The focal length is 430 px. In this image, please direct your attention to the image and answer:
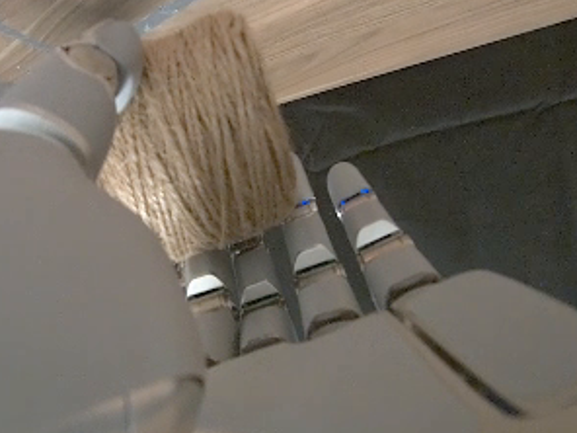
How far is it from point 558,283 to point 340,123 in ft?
1.024

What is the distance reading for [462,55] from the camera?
21.91 inches

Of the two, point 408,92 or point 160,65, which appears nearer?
point 160,65

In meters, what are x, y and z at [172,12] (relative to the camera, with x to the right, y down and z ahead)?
(-0.136, -0.214, 0.492)

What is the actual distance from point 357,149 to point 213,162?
0.509 metres

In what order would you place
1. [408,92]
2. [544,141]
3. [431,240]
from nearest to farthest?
1. [544,141]
2. [431,240]
3. [408,92]

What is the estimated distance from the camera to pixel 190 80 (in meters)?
0.125

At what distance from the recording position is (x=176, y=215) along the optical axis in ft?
0.424

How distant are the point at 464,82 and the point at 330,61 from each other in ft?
0.507

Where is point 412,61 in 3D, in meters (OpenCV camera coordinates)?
(0.142, -0.172, 0.582)

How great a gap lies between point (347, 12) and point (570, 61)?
215 mm

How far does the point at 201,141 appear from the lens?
0.413 feet

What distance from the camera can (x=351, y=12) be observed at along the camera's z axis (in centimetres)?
49.4

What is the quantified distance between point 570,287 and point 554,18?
0.798ft

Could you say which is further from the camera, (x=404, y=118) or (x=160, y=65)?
(x=404, y=118)

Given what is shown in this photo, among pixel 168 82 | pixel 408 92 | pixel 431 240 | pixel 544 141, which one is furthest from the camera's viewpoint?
pixel 408 92

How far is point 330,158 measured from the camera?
0.643 m

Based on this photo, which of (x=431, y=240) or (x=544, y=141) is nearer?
(x=544, y=141)

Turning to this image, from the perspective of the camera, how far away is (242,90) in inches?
4.99

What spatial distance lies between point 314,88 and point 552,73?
0.273 meters

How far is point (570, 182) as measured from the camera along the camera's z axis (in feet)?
1.536

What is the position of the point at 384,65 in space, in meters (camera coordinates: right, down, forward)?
(0.113, -0.173, 0.593)

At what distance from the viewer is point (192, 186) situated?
0.127m
